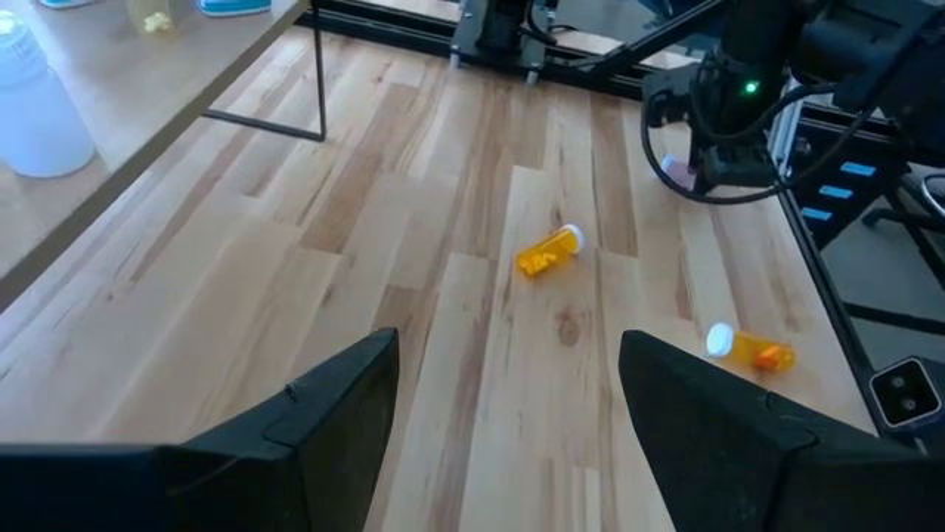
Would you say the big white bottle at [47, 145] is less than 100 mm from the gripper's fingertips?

no

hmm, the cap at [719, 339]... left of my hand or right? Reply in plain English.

Measured against the claw, the cap at [719, 339] lies right.

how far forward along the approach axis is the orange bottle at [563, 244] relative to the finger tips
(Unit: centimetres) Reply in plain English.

The along-axis distance from the fingertips to the orange bottle at [563, 244] works out to 31.7 cm.

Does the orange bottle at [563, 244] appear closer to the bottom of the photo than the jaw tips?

No.

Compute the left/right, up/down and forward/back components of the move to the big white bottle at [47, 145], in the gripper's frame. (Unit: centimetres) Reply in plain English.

The hand-frame displacement from the fingertips to the big white bottle at [47, 145] is 19.9 cm to the left, 3.6 cm up and 11.8 cm forward.

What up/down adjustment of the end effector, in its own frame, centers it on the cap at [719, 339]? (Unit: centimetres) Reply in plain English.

In the gripper's own frame, the vertical correction needed to align with the cap at [719, 339] is 13.0 cm down.

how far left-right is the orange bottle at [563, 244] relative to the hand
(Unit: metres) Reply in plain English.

The lateral move that lines the hand up with the orange bottle at [563, 244] is 0.068 m to the right.

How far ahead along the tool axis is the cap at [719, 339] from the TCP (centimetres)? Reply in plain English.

The cap at [719, 339] lies ahead of the gripper tips, along the gripper axis, by 25.0 cm.

